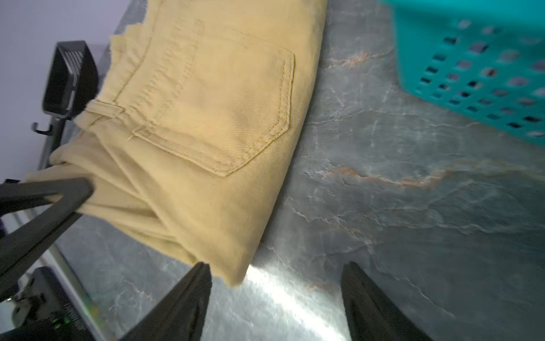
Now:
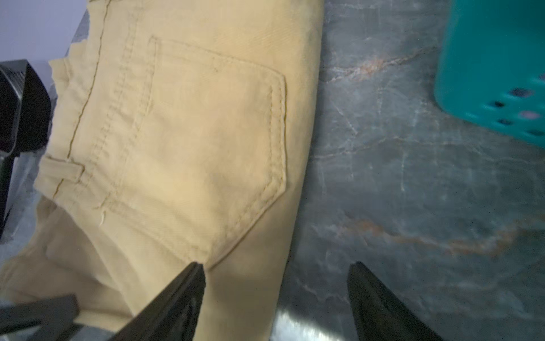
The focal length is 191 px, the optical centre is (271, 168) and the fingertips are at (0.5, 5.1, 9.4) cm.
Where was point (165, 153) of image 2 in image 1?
[201, 103]
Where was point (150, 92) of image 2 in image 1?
[193, 61]
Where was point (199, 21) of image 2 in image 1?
[235, 11]
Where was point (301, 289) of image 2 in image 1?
[294, 214]
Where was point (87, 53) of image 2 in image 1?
[143, 31]
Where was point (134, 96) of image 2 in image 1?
[179, 63]
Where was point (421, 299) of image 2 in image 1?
[378, 218]
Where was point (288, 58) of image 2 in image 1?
[298, 42]
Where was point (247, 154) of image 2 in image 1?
[262, 105]
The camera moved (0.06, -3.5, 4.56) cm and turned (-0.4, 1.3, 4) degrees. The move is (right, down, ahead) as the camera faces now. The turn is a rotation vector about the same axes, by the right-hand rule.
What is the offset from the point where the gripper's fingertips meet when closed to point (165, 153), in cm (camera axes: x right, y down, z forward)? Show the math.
Match in image 1: (201, 103)
Lens distortion: small, but non-square pixels can throw off triangulation
Depth ≈ 12.6 cm
Right of the camera = (x - centre x) × depth / focal length = (165 - 271) × 12.6 / 191 = -7.0 cm
Down from the camera = (y - centre y) × depth / focal length = (153 - 168) × 12.6 / 191 = -1.0 cm
From the fingertips = (right, down, depth) - fingertips = (-7.0, -1.0, 12.6) - (0.5, 5.1, 9.4) = (-7.5, -6.1, 3.2) cm
Between the fingers? no
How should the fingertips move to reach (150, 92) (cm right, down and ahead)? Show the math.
Match in image 1: (193, 61)
Lens distortion: small
Corrected for the turn = (193, 61) rotated by (0.4, -1.3, -4) degrees = (180, 64)
Parallax in x = 180 - 150 = 30 px
Pixels from centre = 180 - 271 = -91 px
Depth = (focal length × move right - pixels from centre × move ahead) / parallax = (191 × 0.06 - (-91) × 4.56) / 30 = (11.46 - (-414.96)) / 30 = 426.42 / 30 = 14.2 cm
Right of the camera ≈ -9.0 cm
Down from the camera ≈ -5.3 cm
From the fingertips = (right, down, depth) - fingertips = (-9.0, -5.3, 14.2) - (0.5, 5.1, 9.4) = (-9.5, -10.4, 4.8) cm
Between the fingers? no
